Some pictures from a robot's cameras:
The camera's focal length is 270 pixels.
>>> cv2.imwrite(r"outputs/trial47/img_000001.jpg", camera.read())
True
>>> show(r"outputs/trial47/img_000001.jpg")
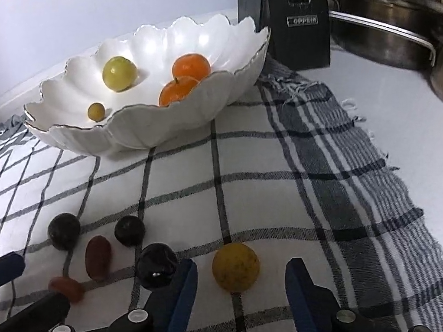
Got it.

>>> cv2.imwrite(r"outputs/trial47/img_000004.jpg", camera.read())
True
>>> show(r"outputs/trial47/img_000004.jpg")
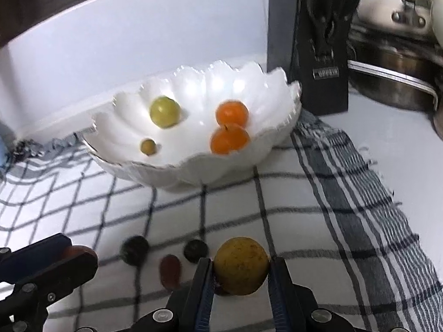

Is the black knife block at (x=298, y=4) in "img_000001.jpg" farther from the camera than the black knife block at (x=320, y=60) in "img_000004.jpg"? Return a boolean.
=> False
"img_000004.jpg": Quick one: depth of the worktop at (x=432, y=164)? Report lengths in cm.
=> 28.2 cm.
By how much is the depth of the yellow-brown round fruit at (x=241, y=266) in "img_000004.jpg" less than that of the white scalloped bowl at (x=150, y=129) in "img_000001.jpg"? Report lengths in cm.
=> 7.0 cm.
